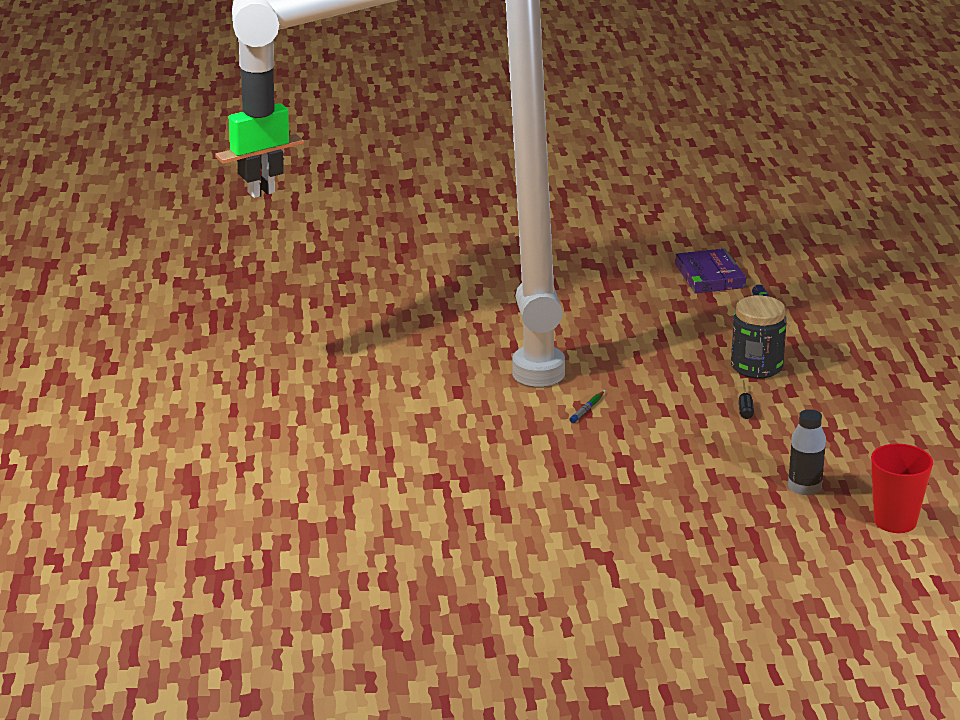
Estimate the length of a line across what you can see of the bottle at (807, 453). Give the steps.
Real size ~ 12.0 cm
Endpoints: (804, 494), (811, 409)
Size in the image = sqrt((811 - 804)**2 + (494 - 409)**2) = 85 px
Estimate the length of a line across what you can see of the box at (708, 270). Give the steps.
Real size ~ 9.4 cm
Endpoints: (681, 273), (738, 267)
Size in the image = sqrt((738 - 681)**2 + (273 - 267)**2) = 57 px
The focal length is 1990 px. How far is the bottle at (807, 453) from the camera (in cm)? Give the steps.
Depth = focal length * real size / size in the image = 1990 * 12.0 / 85 = 280.9 cm
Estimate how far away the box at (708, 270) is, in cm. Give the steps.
Depth = focal length * real size / size in the image = 1990 * 9.4 / 57 = 328.2 cm
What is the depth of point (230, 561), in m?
2.593
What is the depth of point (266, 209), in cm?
353.8
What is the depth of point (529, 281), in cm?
290.9
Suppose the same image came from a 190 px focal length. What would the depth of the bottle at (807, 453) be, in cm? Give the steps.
Depth = focal length * real size / size in the image = 190 * 12.0 / 85 = 26.8 cm
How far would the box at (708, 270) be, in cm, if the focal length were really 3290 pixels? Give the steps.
Depth = focal length * real size / size in the image = 3290 * 9.4 / 57 = 542.6 cm
